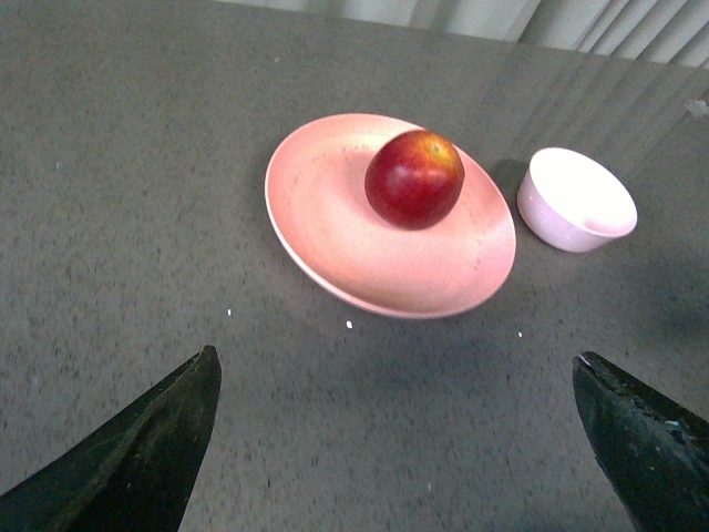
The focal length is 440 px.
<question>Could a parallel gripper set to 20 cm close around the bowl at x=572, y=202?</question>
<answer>yes</answer>
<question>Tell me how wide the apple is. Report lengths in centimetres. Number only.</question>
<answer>8</answer>
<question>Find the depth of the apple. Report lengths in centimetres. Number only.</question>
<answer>35</answer>
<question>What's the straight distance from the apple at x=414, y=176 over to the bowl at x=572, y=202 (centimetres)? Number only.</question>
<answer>22</answer>
